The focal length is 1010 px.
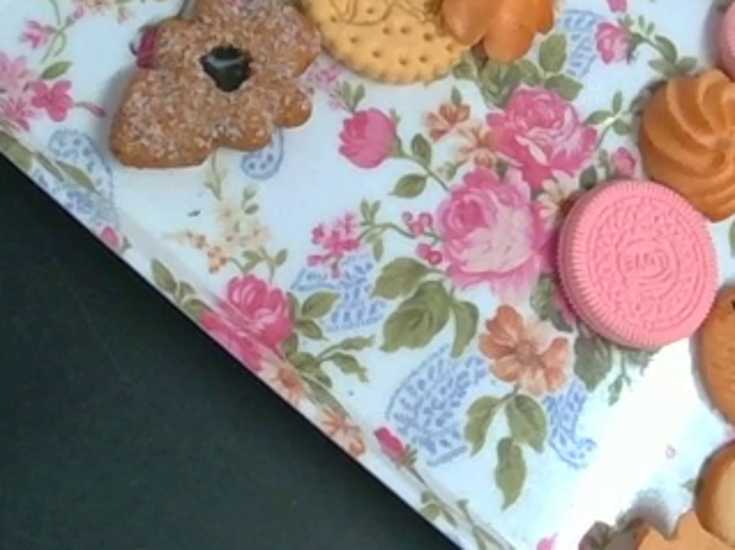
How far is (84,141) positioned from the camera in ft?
0.749

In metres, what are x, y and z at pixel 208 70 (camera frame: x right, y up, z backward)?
(-0.035, 0.045, -0.221)

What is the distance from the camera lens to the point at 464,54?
0.856 feet

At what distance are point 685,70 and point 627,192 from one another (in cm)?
4.7

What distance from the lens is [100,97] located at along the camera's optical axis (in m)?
0.231

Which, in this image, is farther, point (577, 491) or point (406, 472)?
point (577, 491)

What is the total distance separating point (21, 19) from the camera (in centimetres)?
22.8

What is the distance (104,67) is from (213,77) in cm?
3.0

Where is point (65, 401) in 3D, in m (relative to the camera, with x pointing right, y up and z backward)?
(-0.066, -0.028, -0.220)

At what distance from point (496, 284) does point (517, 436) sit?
3.8 cm

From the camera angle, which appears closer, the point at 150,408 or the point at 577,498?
the point at 150,408

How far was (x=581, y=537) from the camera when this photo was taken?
9.81 inches

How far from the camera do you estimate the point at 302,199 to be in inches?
9.50

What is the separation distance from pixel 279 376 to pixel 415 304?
0.141 feet

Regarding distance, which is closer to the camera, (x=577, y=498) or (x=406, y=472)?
(x=406, y=472)

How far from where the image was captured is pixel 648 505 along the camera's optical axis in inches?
10.09

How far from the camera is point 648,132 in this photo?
271mm

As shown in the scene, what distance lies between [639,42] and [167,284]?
0.151 metres

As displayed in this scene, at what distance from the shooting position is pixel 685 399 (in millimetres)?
265

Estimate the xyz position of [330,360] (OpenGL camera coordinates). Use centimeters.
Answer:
(-0.9, -2.0, -23.7)

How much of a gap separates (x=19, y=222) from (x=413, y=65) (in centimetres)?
10.1
